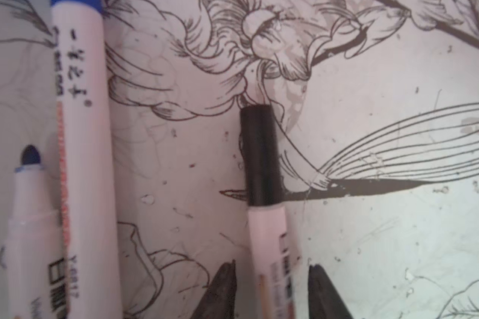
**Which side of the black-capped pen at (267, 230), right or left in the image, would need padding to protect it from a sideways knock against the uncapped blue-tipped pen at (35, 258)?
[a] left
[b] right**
[a] left

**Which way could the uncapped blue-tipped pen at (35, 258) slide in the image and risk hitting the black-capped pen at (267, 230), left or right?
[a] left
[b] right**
[b] right

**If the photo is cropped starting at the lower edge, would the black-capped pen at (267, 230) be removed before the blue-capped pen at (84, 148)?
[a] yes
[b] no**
[a] yes

